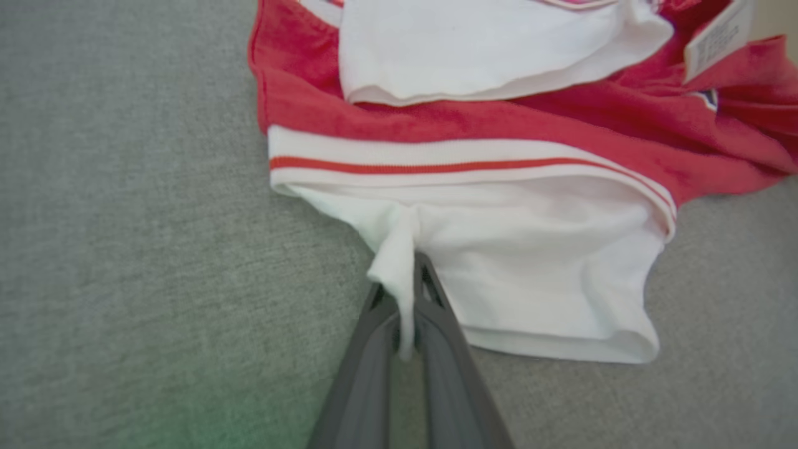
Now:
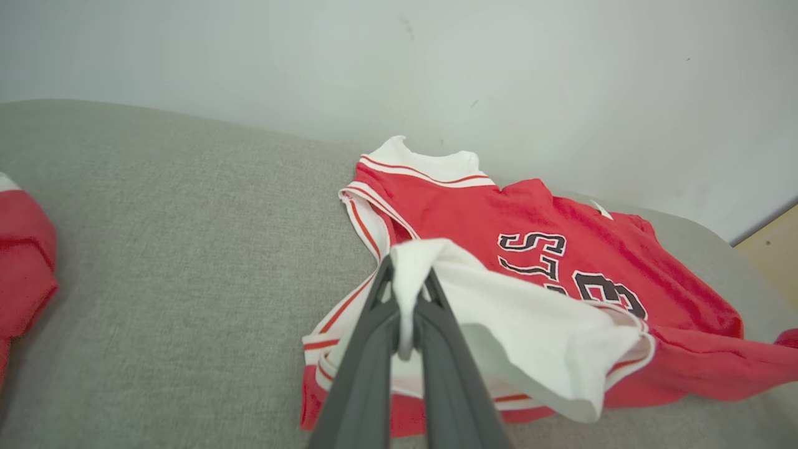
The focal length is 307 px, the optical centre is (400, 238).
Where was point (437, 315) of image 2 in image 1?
on the gripper
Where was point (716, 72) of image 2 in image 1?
out of view
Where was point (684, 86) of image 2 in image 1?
out of view
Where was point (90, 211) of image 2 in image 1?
out of view
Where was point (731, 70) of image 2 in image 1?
out of view
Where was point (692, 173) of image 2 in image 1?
out of view
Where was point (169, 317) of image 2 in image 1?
out of view
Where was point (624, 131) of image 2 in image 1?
out of view
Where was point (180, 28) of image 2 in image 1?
out of view
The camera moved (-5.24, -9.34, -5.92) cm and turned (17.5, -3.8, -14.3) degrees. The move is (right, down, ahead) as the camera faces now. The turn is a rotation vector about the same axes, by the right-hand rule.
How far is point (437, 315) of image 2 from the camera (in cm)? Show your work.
Same point in image 1: it moves with the camera, so can't triangulate
Estimated depth ≈ 7.8 cm
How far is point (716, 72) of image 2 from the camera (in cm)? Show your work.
Same point in image 1: out of view, so can't triangulate
Estimated depth ≈ 59.0 cm
